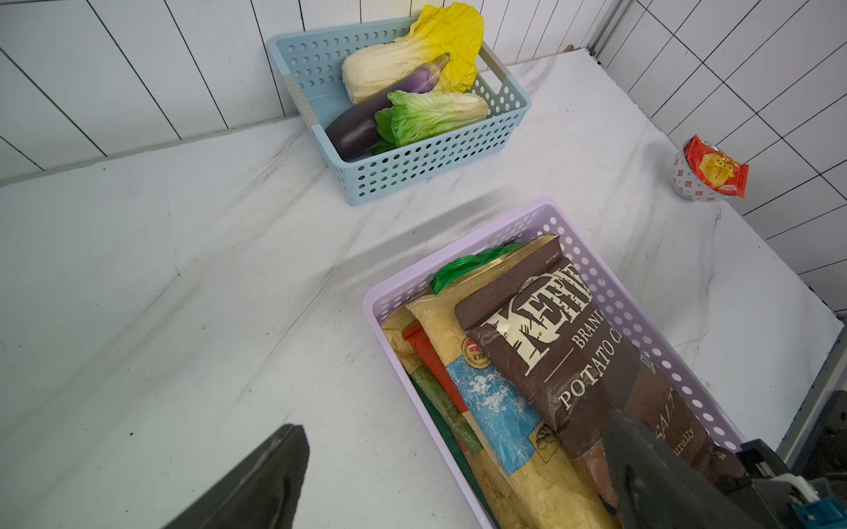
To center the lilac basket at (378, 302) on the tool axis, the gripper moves 55 mm left and 64 mm down.
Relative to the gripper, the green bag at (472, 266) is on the right.
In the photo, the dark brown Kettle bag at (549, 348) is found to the right of the gripper.
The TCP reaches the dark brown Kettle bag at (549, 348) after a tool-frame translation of 90 mm right, 77 mm down and 124 mm forward.
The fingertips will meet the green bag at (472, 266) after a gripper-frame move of 38 mm right, 58 mm down and 226 mm forward.
